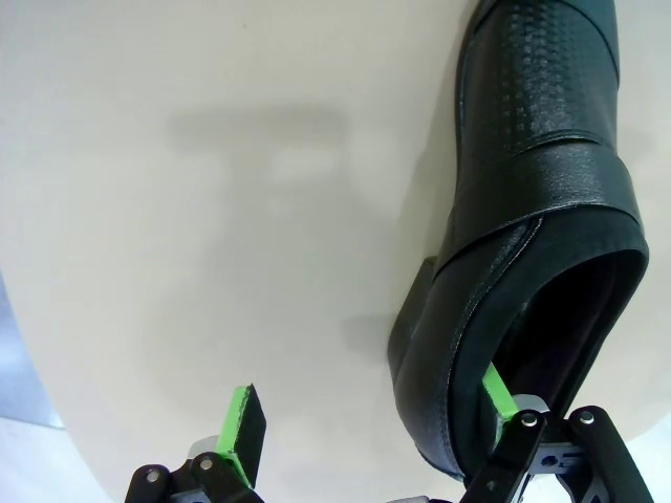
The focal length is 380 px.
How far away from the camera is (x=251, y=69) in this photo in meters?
0.146

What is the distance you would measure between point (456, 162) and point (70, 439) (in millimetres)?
318

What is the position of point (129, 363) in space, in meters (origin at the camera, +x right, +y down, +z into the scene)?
(-0.125, 0.054, 0.193)

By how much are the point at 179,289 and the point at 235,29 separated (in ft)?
0.420

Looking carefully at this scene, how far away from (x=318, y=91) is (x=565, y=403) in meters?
0.176

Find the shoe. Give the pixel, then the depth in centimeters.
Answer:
[535,210], 9.6 centimeters

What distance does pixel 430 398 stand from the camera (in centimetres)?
12.1

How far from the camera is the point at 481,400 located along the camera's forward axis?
115 millimetres

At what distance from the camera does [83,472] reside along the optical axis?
130.4 cm

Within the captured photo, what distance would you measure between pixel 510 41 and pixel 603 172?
2.40 inches

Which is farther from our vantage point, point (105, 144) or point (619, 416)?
point (619, 416)

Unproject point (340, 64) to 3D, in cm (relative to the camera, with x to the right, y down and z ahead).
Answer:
(-0.2, -9.1, 15.0)

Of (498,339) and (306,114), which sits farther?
(306,114)

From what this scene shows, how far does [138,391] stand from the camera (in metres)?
0.201

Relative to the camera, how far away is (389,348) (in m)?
0.206

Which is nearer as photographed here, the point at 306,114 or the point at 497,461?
the point at 497,461

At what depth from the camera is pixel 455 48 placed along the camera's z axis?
0.151m

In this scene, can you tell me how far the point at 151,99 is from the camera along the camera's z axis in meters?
0.144
